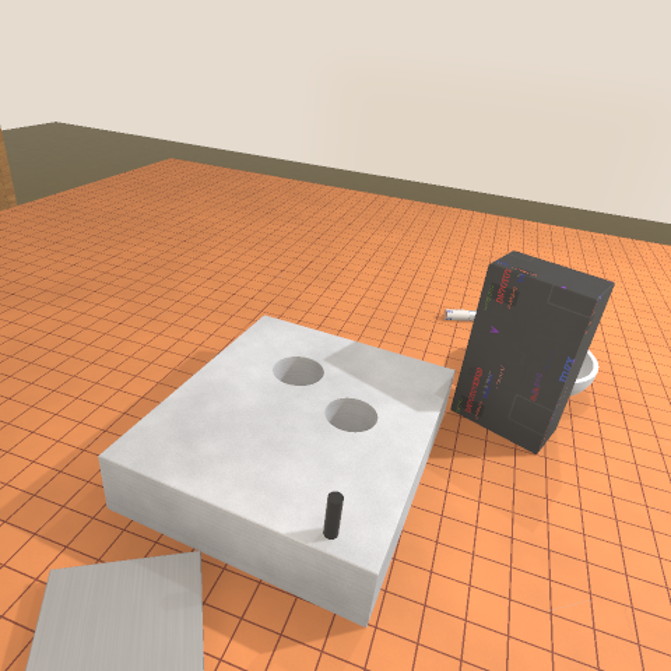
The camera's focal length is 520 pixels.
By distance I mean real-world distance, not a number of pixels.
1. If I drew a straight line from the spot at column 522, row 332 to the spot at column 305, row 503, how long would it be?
17.5 centimetres
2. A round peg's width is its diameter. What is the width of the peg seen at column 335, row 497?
0.7 centimetres
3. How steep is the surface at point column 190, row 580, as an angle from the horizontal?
0°
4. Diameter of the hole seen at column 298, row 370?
3.4 centimetres
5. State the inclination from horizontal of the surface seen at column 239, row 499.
0°
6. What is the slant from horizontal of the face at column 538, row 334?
90°
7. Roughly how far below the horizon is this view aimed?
30°
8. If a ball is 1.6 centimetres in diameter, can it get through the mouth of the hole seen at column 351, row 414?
yes
